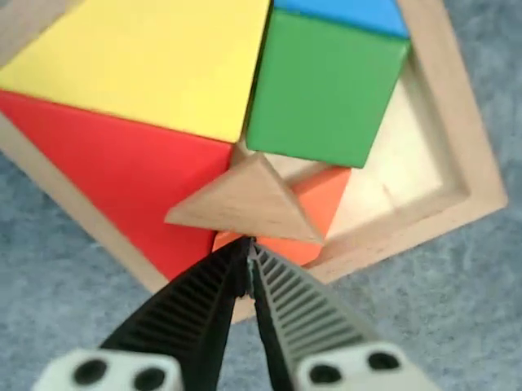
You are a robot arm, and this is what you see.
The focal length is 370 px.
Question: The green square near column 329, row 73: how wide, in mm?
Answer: About 35 mm.

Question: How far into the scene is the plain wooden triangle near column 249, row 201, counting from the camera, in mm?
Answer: About 104 mm from the camera.

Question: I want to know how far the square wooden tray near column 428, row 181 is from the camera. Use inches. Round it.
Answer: The camera is 5 in from the square wooden tray near column 428, row 181.

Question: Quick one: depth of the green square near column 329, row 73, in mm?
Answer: About 94 mm from the camera.

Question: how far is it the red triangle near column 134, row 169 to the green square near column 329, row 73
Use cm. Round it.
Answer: About 6 cm, straight-line.

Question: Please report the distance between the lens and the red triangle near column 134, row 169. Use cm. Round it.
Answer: The depth is 11 cm.

